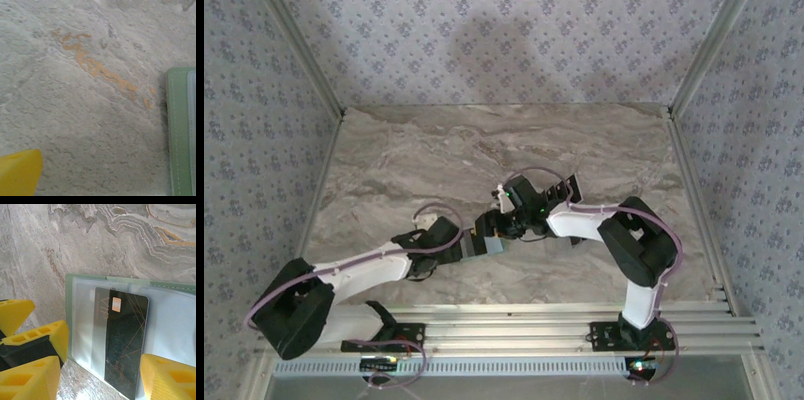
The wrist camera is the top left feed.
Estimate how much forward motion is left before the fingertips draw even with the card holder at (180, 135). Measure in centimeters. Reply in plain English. In the pointing direction, the distance still to close between the jaws and the card holder at (180, 135) is 1.2 centimetres.
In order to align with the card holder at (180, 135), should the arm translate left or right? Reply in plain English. Horizontally, the card holder at (180, 135) is offset from the gripper to the right.
